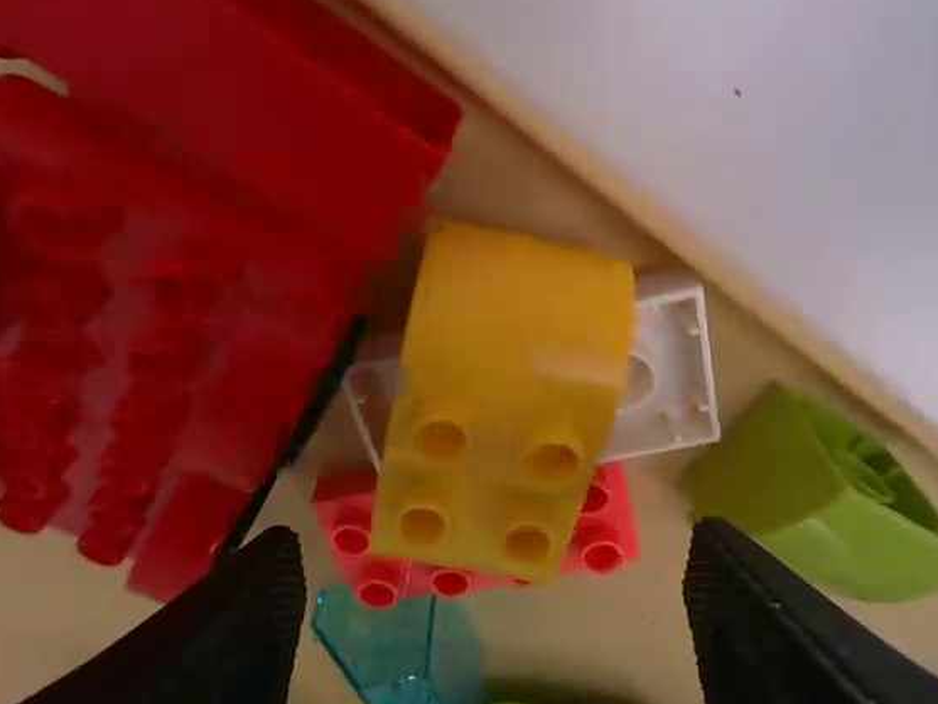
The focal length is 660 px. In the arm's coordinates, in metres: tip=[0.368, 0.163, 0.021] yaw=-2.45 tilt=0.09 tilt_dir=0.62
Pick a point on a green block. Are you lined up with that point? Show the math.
Green block: pixel (803, 481)
Where the gripper would land: (501, 521)
Offset right in the image ≈ 0.050 m
Offset up in the image ≈ 0.000 m
Image right, in the arm's axes = (cos(yaw), sin(yaw)) = (cos(-2.45), sin(-2.45)) = (-0.770, -0.638)
Image up, in the arm's axes = (-sin(yaw), cos(yaw)) = (0.638, -0.770)
Move = offset right · image right + offset up · image up = 0.050 · (-0.770, -0.638) + 0.000 · (0.638, -0.770) = (-0.039, -0.032) m
Goal = tip + move = (0.368, 0.163) + (-0.039, -0.032) = (0.329, 0.131) m
Distance to move = √((-0.039)² + (-0.032)²) = 0.050 m
Lined up (within 0.02 m)? 0.050 ≥ 0.02, so no
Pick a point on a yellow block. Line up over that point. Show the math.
Yellow block: pixel (515, 357)
Where the gripper would land: (501, 521)
Offset right in the image ≈ 0.002 m
Offset up in the image ≈ 0.029 m
Image right, in the arm's axes = (cos(yaw), sin(yaw)) = (cos(-2.45), sin(-2.45)) = (-0.770, -0.638)
Image up, in the arm's axes = (-sin(yaw), cos(yaw)) = (0.638, -0.770)
Move = offset right · image right + offset up · image up = 0.002 · (-0.770, -0.638) + 0.029 · (0.638, -0.770) = (0.017, -0.024) m
Goal = tip + move = (0.368, 0.163) + (0.017, -0.024) = (0.385, 0.139) m
Distance to move = √(0.017² + (-0.024)²) = 0.029 m
Lined up before moving (within 0.02 m)? 0.029 ≥ 0.02, so no
